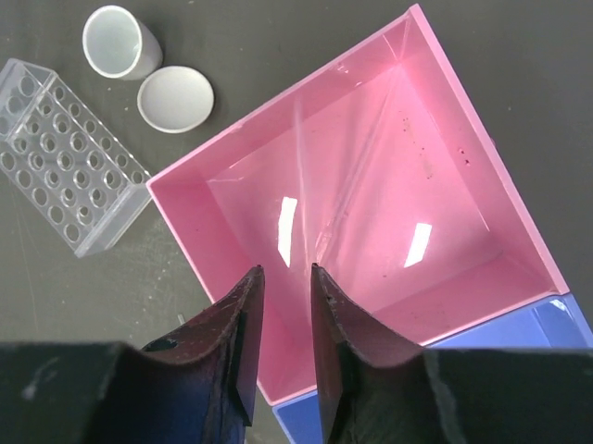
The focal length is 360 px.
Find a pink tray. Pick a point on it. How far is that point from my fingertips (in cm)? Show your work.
Where the fingertips would meet: pixel (287, 274), depth ≈ 14.9 cm
Pink tray: pixel (367, 173), depth ≈ 24.6 cm
Ahead = object depth − fingertip depth = 24.6 − 14.9 = 9.7 cm
Right of the fingertips ≈ 5.2 cm
Down from the fingertips ≈ -5.5 cm
Total distance = √(ahead² + right² + down²) = √(9.7² + 5.2² + (-5.5)²) = 12.3 cm
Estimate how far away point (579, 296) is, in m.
0.231
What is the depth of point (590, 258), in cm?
22.6
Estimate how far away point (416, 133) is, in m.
0.236
